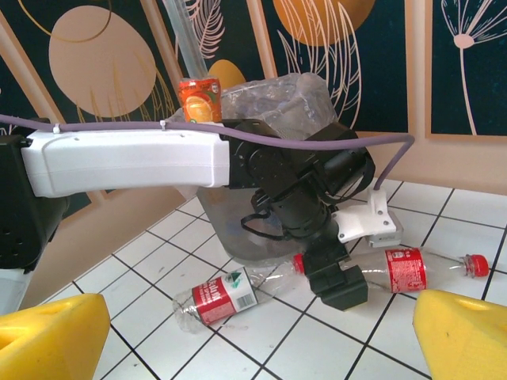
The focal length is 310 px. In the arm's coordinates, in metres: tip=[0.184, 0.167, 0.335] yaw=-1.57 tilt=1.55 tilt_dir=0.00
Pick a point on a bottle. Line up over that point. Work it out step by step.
Bottle: pixel (227, 294)
Where the gripper would land: below the image
Offset right in the image ≈ -0.114 m
Offset up in the image ≈ 0.281 m
Image right, in the arm's axes = (cos(yaw), sin(yaw)) = (cos(-1.57), sin(-1.57)) = (0.001, -1.000)
Image up, in the arm's axes = (-sin(yaw), cos(yaw)) = (1.000, 0.001)
Move = offset right × image right + offset up × image up = -0.114 × (0.001, -1.000) + 0.281 × (1.000, 0.001) = (0.281, 0.114) m
Target = tip + move = (0.184, 0.167) + (0.281, 0.114) = (0.465, 0.281) m
Length of the move = √(0.281² + 0.114²) = 0.303 m
Lined up to begin with (within 0.02 m)? 0.303 ≥ 0.02, so no
